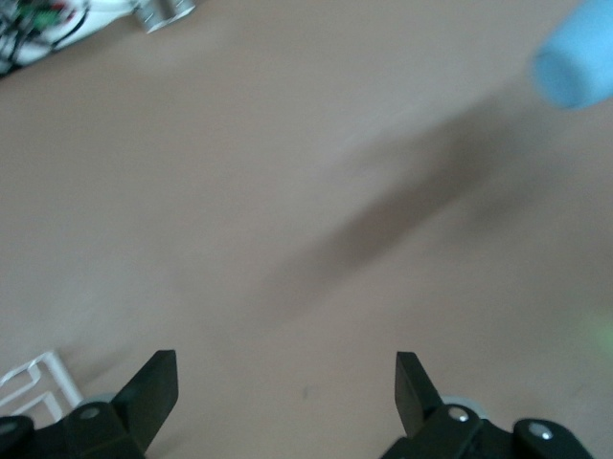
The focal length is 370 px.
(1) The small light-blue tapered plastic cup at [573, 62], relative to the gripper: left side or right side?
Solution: Right
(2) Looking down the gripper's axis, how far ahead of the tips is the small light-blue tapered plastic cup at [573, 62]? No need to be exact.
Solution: About 22 centimeters
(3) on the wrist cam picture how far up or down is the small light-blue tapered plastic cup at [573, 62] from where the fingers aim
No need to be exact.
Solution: Up 21 centimeters
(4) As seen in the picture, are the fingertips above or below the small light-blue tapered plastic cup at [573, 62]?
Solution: Below
